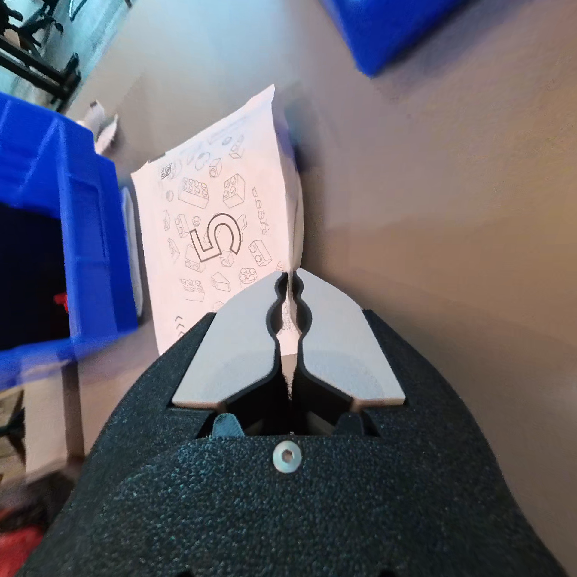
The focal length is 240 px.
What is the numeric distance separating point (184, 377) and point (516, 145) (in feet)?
0.524

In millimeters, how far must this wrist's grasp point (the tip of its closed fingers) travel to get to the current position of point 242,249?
36

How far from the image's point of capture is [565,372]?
93mm

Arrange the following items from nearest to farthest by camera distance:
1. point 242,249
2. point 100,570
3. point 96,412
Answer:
point 100,570, point 242,249, point 96,412

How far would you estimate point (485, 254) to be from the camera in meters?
0.108

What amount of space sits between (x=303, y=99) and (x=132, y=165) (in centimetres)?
20.6

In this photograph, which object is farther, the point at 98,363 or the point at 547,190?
the point at 98,363

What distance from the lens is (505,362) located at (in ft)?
0.335

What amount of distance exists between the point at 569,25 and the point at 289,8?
0.162m

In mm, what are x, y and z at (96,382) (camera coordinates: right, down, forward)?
(-216, 105, 272)

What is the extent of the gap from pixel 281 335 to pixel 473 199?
11.9cm

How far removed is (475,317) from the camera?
108 mm

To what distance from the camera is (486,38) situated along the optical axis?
112 millimetres

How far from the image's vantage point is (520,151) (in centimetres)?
10.4

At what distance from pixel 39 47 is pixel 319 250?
4081 mm

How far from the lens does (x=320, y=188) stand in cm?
15.0

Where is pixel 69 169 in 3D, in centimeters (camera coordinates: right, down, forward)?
(-18.1, -9.8, 19.9)

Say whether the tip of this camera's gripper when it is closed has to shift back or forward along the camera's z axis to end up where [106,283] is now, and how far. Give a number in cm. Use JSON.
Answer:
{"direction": "forward", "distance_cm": 5.7}

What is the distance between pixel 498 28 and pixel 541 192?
0.262 feet

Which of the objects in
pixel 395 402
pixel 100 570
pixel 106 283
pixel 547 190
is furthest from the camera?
pixel 106 283

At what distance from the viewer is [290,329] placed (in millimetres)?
147

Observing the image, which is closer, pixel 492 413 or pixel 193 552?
pixel 193 552

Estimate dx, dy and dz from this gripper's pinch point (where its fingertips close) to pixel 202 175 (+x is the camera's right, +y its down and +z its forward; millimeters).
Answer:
(-58, -68, 20)

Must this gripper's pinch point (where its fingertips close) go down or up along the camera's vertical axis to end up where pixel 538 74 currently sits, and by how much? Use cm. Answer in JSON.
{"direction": "up", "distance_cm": 8.2}

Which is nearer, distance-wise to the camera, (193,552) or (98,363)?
(193,552)

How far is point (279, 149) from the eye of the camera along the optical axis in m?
0.138

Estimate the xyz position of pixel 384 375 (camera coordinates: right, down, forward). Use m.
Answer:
(0.028, 0.025, 0.070)
